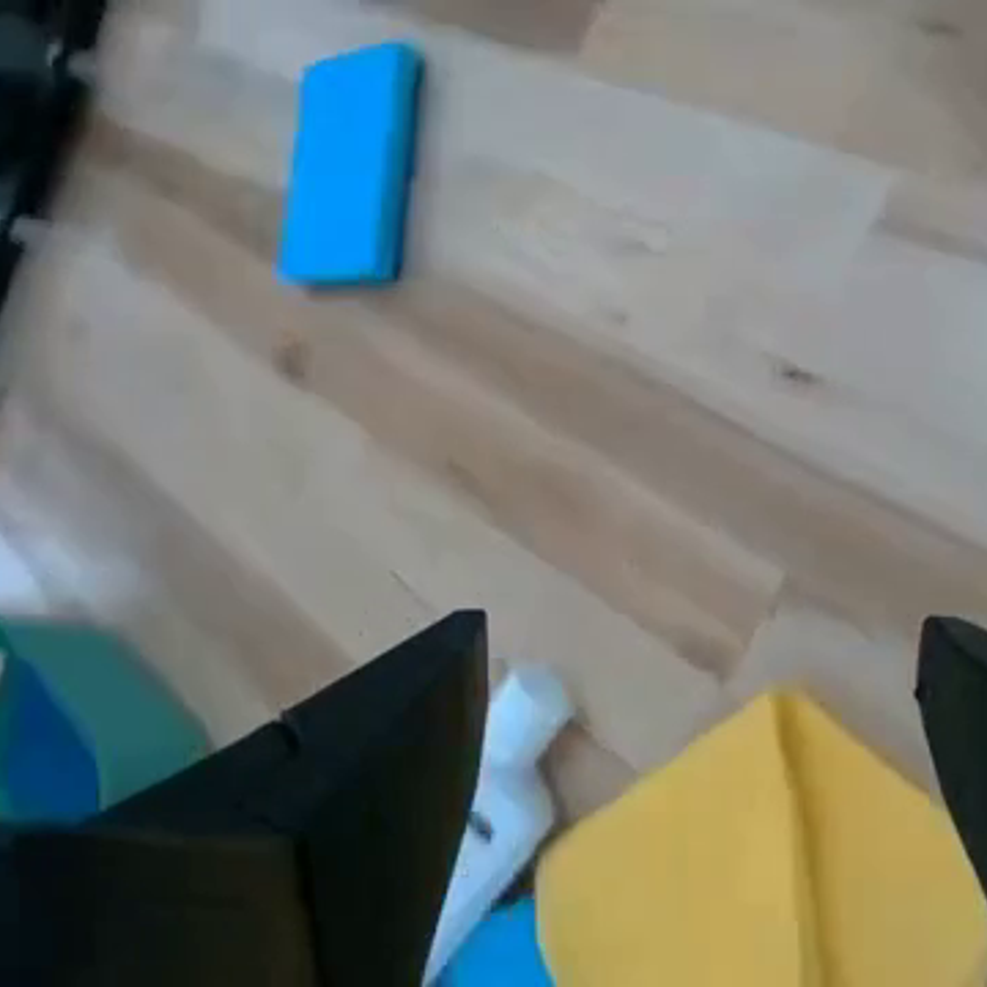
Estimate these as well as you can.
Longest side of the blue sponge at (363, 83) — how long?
Approximately 10.6 cm.
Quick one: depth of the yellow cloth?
Its depth is about 27.1 cm.
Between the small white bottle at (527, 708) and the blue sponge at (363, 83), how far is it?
They're about 28.6 cm apart.
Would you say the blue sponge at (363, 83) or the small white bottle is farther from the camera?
The blue sponge, by depth.
